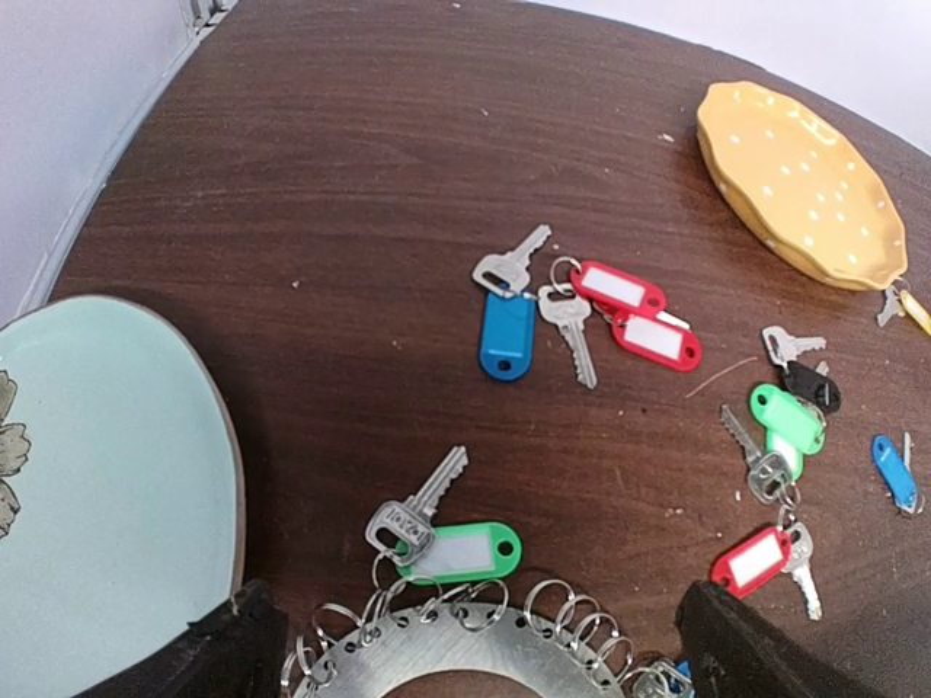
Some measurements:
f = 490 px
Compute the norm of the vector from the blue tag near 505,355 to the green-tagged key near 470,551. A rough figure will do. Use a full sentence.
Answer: The blue tag near 505,355 and the green-tagged key near 470,551 are 8 cm apart.
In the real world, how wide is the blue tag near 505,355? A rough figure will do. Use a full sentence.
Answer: The span of the blue tag near 505,355 from edge to edge is 2 cm.
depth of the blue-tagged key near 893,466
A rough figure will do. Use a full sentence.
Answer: The photo places the blue-tagged key near 893,466 at a depth of 22 cm.
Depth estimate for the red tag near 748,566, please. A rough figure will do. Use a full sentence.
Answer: The estimated depth of the red tag near 748,566 from the camera is 19 cm.
